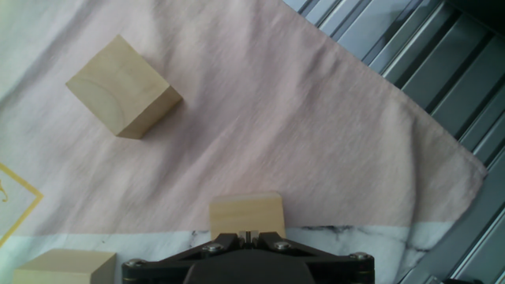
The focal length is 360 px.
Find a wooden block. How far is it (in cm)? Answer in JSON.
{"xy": [123, 91], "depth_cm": 28.6}
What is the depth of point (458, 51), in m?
0.363
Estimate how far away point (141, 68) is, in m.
0.287
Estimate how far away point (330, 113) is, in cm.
35.3
